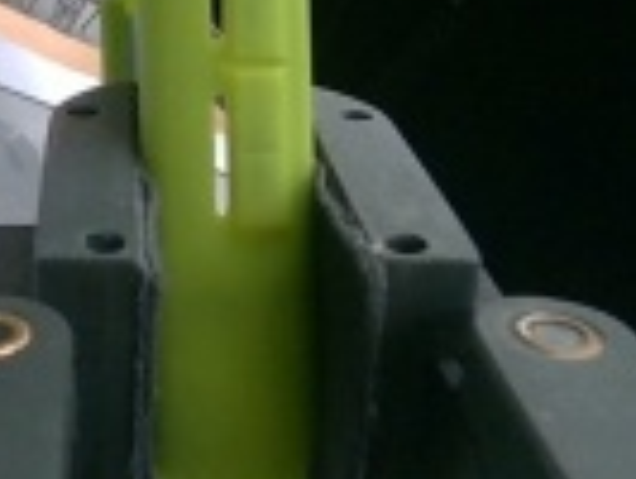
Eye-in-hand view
> Which one is closer to the lens, the spot at pixel 423,79 or the spot at pixel 193,342, in this image? Tell me briefly.
Going with the spot at pixel 193,342.
> The spot at pixel 188,332 or the spot at pixel 604,213, which one's closer? Tell me briefly.
The spot at pixel 188,332 is the nearer one.
> The spot at pixel 408,2 and the spot at pixel 432,294: which one is nearer to the camera? Tell me briefly.
Closer: the spot at pixel 432,294
> what is distance of the spot at pixel 480,433 to the camera
Tell me briefly.
It's 74 millimetres away.
